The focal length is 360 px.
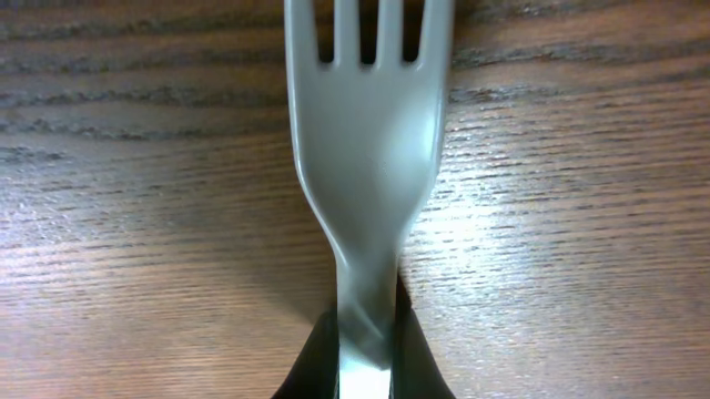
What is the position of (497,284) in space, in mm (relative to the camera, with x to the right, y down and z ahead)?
(36, 21, 89)

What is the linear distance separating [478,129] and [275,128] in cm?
3.7

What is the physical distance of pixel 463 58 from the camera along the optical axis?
5.8 cm

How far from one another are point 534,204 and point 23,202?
0.107m

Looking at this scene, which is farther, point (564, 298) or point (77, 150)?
point (564, 298)

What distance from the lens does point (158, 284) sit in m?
0.090

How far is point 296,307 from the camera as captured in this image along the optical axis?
0.310 ft

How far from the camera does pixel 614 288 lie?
0.294 feet

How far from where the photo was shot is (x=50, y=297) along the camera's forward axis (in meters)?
0.093

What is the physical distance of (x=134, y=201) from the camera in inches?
2.96

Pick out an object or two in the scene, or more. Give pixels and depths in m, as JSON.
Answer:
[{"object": "grey plastic fork", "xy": [366, 144], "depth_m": 0.059}]

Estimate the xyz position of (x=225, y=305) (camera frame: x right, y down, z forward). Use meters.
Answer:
(-0.033, 0.028, 0.094)

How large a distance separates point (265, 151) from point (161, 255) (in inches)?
1.56

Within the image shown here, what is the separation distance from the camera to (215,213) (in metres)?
0.077

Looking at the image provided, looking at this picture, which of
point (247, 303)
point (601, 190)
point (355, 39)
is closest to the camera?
point (355, 39)

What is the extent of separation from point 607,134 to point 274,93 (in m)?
0.061

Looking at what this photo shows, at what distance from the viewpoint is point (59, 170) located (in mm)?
71

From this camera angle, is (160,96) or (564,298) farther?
(564,298)
